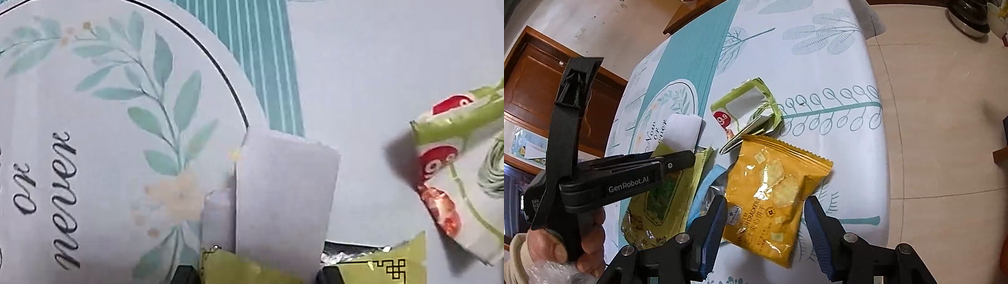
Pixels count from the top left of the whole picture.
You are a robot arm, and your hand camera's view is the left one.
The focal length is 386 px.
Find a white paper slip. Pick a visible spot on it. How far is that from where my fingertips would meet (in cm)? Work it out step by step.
Where the fingertips would meet: at (261, 277), depth ≈ 13.1 cm
White paper slip: at (286, 205), depth ≈ 12.0 cm
Ahead = object depth − fingertip depth = 12.0 − 13.1 = -1.1 cm
Right of the fingertips ≈ 0.8 cm
Down from the fingertips ≈ -2.6 cm
Total distance = √(ahead² + right² + down²) = √((-1.1)² + 0.8² + (-2.6)²) = 2.9 cm
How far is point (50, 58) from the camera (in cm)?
15.3
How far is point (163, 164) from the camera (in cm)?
14.6
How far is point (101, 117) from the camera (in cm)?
14.9
